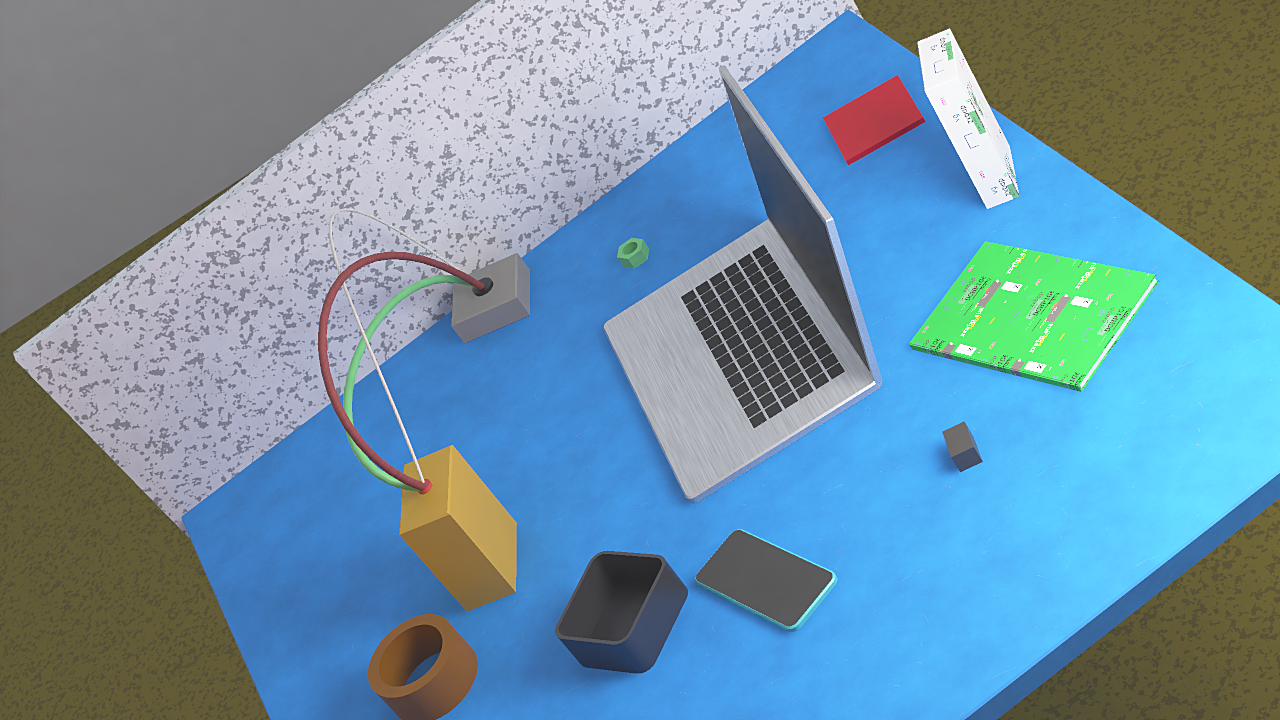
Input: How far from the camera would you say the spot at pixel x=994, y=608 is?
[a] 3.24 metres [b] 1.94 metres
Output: b
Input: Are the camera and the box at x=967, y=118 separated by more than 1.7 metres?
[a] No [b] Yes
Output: b
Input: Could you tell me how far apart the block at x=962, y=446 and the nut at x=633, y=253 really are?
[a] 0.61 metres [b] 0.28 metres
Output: a
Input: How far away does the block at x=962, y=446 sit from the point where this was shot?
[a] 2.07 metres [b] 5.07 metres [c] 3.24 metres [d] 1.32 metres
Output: a
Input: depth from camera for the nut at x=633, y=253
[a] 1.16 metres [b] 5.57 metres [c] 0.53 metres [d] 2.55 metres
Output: d
